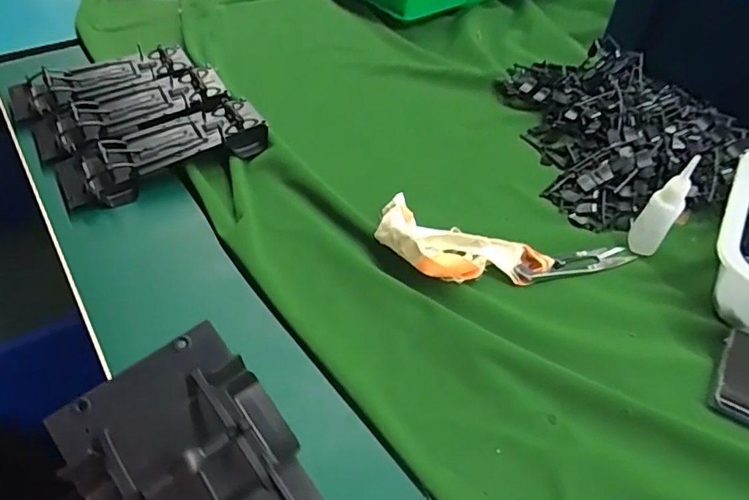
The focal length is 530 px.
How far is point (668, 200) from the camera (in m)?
0.397
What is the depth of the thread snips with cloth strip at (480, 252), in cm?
41.3
